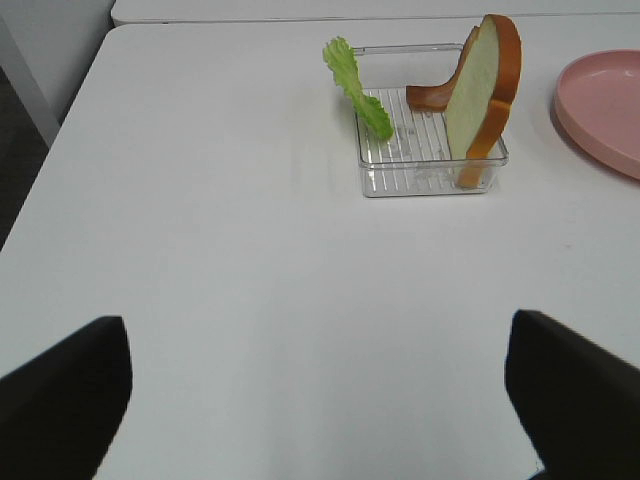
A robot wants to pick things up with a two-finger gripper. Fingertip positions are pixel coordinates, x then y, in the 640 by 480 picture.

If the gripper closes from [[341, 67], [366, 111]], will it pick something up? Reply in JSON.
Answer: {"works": false, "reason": "finger_hits_object"}

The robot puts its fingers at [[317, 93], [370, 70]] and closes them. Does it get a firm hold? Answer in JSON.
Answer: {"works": true}

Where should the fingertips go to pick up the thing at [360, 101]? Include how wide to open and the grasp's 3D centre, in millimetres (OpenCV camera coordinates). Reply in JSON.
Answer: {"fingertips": [[329, 101], [368, 86]], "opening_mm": 48, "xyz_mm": [33, -129, 513]}

